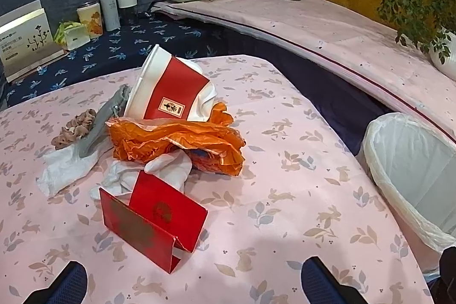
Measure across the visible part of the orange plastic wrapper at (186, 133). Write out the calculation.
Actual size ≈ 12.8 cm
Edges: (106, 122), (245, 142)
Apparent size = √((245 − 106)² + (142 − 122)²) = 140 px
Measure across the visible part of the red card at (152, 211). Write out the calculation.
Actual size ≈ 6.9 cm
Edges: (129, 244), (170, 186)
Apparent size = √((170 − 129)² + (244 − 186)²) = 71 px
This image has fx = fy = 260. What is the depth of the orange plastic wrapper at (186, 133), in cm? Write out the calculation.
Distance = focal length × actual size ÷ apparent size = 260 × 12.8 ÷ 140 = 23.8 cm
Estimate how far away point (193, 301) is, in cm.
21.2
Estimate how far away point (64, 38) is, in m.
0.748
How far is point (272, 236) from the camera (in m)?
0.246
